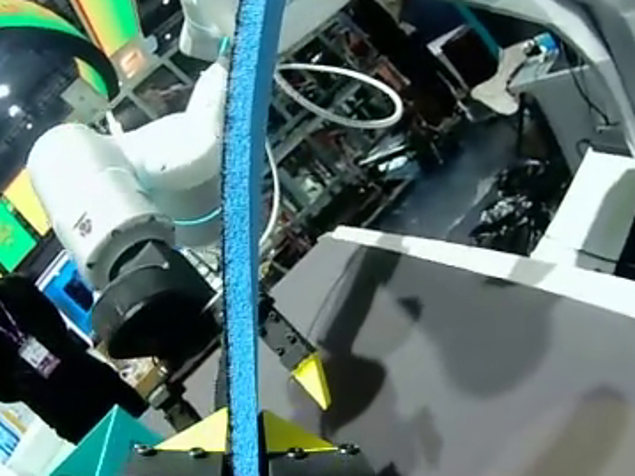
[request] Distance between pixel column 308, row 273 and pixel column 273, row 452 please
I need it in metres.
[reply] The distance separating pixel column 308, row 273 and pixel column 273, row 452 is roughly 0.824 m.
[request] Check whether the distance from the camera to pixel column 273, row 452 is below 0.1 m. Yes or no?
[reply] yes
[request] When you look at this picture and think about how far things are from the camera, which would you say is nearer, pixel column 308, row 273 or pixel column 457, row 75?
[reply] When pixel column 308, row 273 and pixel column 457, row 75 are compared by distance to the camera, the closer is pixel column 308, row 273.
